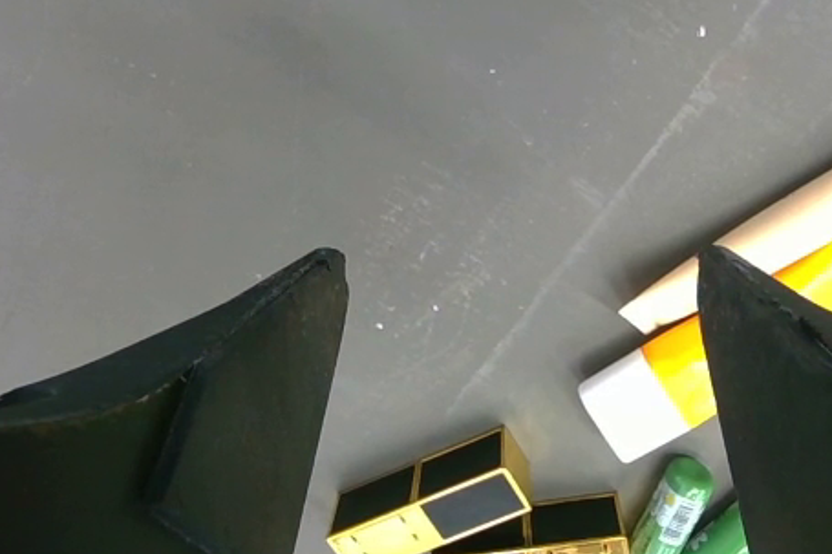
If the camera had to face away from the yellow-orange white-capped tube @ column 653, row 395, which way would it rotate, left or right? left
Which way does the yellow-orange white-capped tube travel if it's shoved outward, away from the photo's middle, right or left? right
